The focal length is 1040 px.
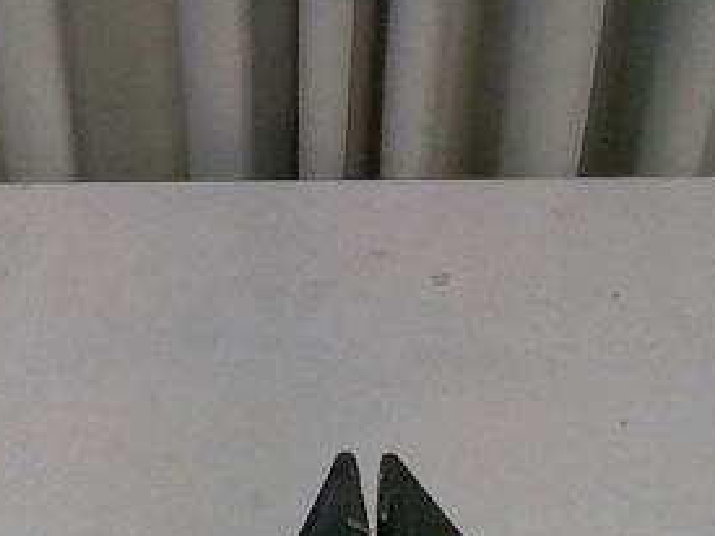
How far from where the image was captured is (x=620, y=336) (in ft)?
1.495

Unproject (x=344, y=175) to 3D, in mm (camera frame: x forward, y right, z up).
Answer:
(600, -8, 53)

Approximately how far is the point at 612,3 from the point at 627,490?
0.293 m

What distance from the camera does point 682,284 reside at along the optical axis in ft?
1.622

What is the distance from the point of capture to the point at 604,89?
59.3 cm

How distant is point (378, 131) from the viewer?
593 millimetres

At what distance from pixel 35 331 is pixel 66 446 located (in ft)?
0.260

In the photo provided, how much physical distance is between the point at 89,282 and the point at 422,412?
174 mm

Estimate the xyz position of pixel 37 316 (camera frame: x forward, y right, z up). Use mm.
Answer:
(453, -143, -22)

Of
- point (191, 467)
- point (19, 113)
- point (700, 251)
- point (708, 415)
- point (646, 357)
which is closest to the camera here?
point (191, 467)

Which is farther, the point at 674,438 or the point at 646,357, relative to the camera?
the point at 646,357

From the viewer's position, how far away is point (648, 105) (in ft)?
1.909

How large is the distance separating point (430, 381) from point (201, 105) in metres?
0.236

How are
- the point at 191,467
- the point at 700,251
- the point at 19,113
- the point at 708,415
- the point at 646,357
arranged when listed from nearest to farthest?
1. the point at 191,467
2. the point at 708,415
3. the point at 646,357
4. the point at 700,251
5. the point at 19,113

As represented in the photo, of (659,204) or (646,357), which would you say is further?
(659,204)

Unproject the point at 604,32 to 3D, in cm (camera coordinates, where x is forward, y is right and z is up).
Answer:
(57.4, 13.3, 12.8)

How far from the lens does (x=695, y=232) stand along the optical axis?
21.19 inches

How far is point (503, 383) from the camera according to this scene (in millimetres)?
423

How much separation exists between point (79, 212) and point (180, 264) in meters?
0.080

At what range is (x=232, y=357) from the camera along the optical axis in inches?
16.99

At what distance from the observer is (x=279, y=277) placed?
0.489 m

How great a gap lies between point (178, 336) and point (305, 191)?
0.150 metres
